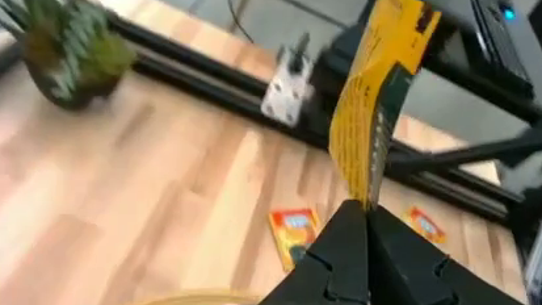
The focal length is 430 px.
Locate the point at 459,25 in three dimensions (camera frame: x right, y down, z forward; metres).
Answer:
(0.381, -0.256, 0.810)

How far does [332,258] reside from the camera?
0.242 feet

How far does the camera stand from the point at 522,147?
530 millimetres

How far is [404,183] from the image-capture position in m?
0.62

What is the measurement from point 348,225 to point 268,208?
43.3cm

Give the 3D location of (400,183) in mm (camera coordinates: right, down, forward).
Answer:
(197, 47, 625)

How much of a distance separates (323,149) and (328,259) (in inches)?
21.57

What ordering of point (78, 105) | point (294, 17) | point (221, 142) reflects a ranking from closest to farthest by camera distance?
point (78, 105)
point (221, 142)
point (294, 17)

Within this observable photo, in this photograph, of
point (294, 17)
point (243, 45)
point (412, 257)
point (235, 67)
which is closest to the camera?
point (412, 257)

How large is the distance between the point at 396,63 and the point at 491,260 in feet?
1.94

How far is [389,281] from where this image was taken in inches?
2.99

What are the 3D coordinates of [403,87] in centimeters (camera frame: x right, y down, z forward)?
(3.1, -1.5, 9.5)

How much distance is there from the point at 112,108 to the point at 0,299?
241 millimetres

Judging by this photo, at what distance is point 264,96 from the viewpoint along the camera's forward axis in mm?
635

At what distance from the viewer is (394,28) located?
0.308ft

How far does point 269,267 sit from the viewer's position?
46.5cm

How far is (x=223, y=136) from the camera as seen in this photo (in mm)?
572

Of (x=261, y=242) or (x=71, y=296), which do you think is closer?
(x=71, y=296)

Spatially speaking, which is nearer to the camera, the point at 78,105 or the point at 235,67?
the point at 78,105

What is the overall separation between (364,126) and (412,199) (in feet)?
1.80

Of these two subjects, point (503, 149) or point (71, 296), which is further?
point (503, 149)

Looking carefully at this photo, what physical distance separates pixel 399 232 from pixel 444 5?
2.747 ft

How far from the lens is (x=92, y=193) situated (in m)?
0.46
